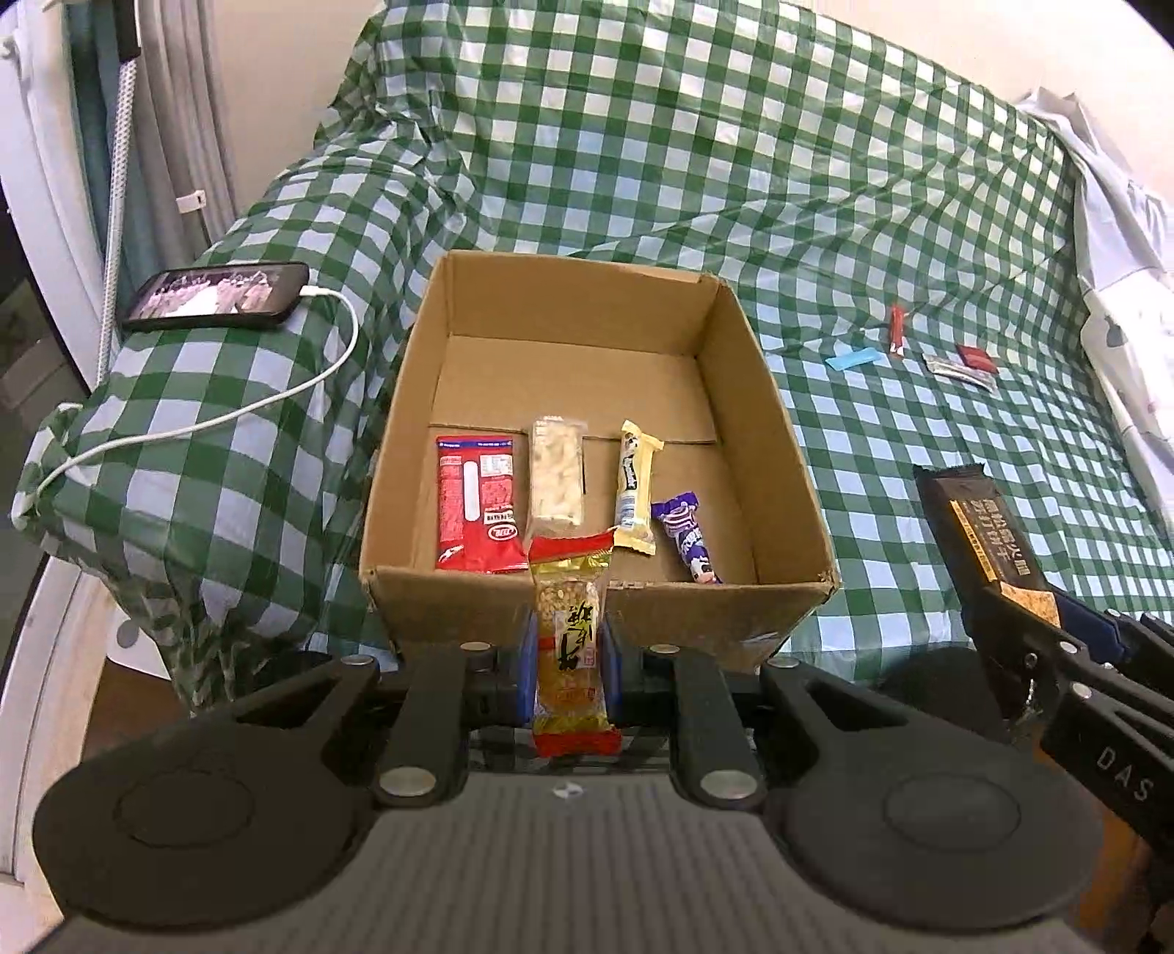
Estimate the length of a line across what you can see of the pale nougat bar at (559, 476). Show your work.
Real size ≈ 3.9 cm
Edges: (530, 476), (583, 477)
Size in pixels = √((583 - 530)² + (477 - 476)²) = 53 px
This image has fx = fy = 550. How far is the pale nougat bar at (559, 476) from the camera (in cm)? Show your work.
Distance = focal length · real size / size in pixels = 550 · 3.9 / 53 = 40.5 cm
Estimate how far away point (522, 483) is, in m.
0.425
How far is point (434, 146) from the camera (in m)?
0.602
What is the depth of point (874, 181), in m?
0.602
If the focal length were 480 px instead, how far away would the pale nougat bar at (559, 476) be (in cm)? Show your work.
Distance = focal length · real size / size in pixels = 480 · 3.9 / 53 = 35.3 cm
